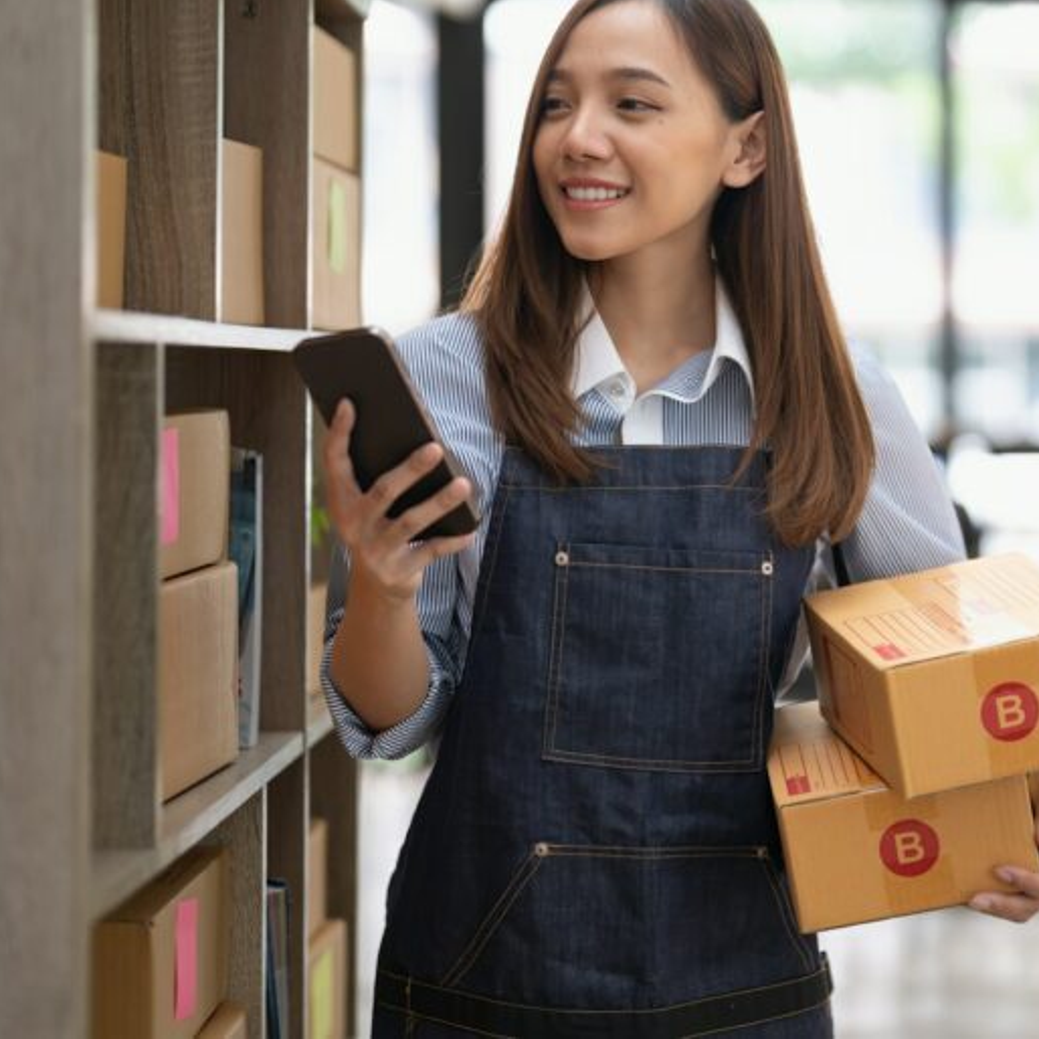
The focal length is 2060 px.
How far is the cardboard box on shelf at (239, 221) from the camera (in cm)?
186.4
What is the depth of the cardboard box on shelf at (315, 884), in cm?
224.6
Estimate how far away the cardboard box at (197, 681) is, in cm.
165.3
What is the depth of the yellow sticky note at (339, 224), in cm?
218.0
